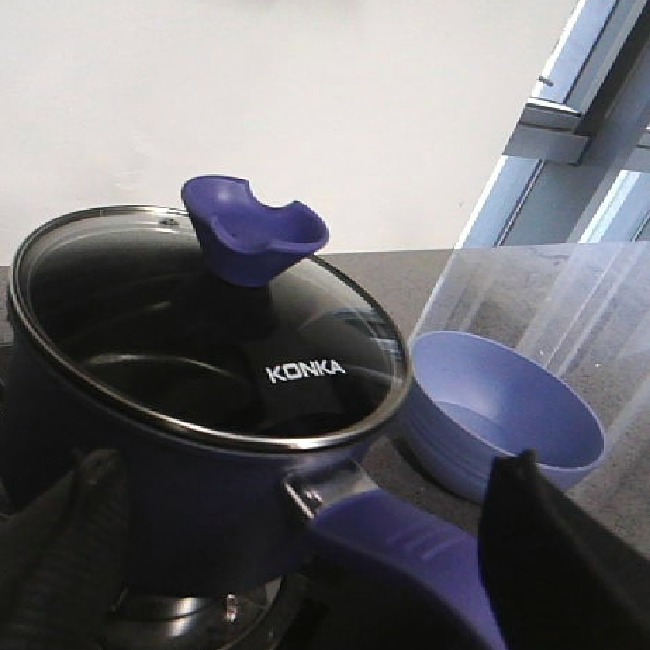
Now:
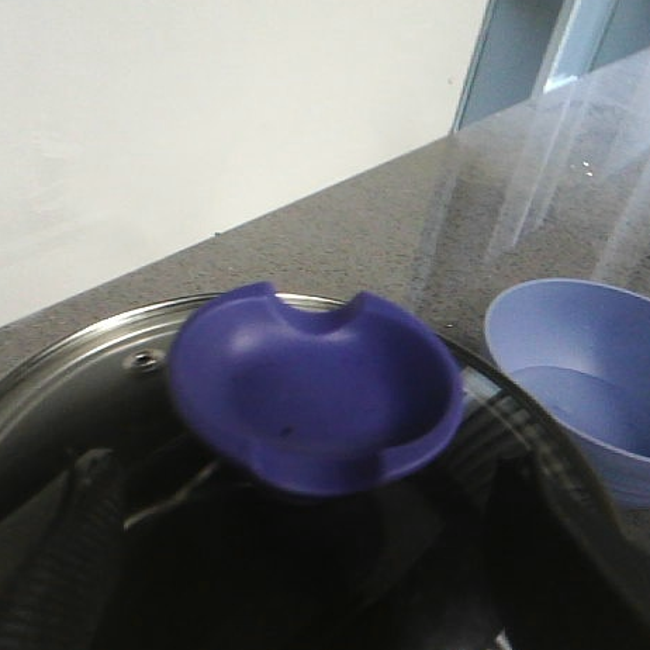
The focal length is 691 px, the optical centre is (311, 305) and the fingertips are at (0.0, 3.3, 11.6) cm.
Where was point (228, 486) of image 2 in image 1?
[200, 273]
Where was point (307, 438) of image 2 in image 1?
[238, 238]
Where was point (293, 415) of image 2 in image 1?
[236, 230]
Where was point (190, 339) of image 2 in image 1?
[198, 184]
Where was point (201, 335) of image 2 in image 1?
[204, 185]
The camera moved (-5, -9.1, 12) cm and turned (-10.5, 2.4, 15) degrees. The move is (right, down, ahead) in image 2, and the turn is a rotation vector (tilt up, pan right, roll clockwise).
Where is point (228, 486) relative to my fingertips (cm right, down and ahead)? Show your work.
Same point in image 1: (200, 273)
Lens distortion: small
With the camera's turn undone = (200, 273) rotated by (10.5, -2.4, -15) degrees = (146, 179)
Parallax in y = 179 - 486 = -307 px
Pixels from centre = 179 - 305 = -126 px
Depth = (focal length * move down - pixels from centre * move ahead) / parallax = (691 * (-9.1) - (-126) * 12) / (-307) = (-6288.1 - (-1512)) / (-307) = -4776.1 / (-307) = 15.6 cm
Right of the camera = (x - centre x) * depth / focal length = (228 - 311) * 15.6 / 691 = -1.9 cm
Down from the camera = (y - centre y) * depth / focal length = (486 - 305) * 15.6 / 691 = 4.1 cm
From the fingertips = (right, down, depth) - fingertips = (-1.9, 4.1, 15.6) - (0.0, 3.3, 11.6) = (-1.9, 0.8, 4.0) cm
Would the fingertips close on that exact spot? no
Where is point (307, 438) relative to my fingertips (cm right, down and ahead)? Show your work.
Same point in image 1: (238, 238)
Lens distortion: small
With the camera's turn undone = (238, 238) rotated by (10.5, -2.4, -15) degrees = (174, 133)
Parallax in y = 133 - 438 = -305 px
Pixels from centre = 133 - 305 = -172 px
Depth = (focal length * move down - pixels from centre * move ahead) / parallax = (691 * (-9.1) - (-172) * 12) / (-305) = (-6288.1 - (-2064)) / (-305) = -4224.1 / (-305) = 13.8 cm
Right of the camera = (x - centre x) * depth / focal length = (307 - 311) * 13.8 / 691 = -0.1 cm
Down from the camera = (y - centre y) * depth / focal length = (438 - 305) * 13.8 / 691 = 2.7 cm
From the fingertips = (right, down, depth) - fingertips = (-0.1, 2.7, 13.8) - (0.0, 3.3, 11.6) = (-0.1, -0.6, 2.2) cm
Would the fingertips close on that exact spot? no
